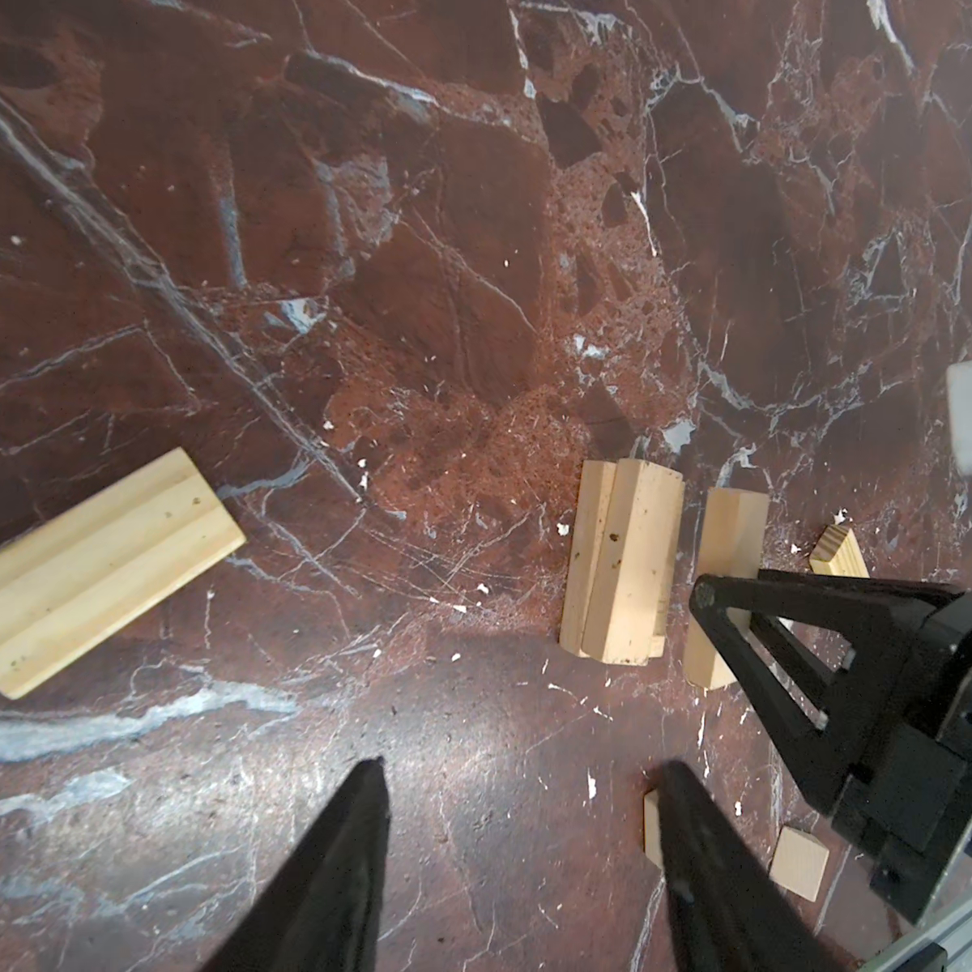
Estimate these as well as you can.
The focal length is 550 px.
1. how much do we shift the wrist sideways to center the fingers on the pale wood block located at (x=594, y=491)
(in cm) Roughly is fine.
right by 3
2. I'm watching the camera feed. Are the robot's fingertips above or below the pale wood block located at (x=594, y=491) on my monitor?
below
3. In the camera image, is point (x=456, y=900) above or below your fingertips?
below
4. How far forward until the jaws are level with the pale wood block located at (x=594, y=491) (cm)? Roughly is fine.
14
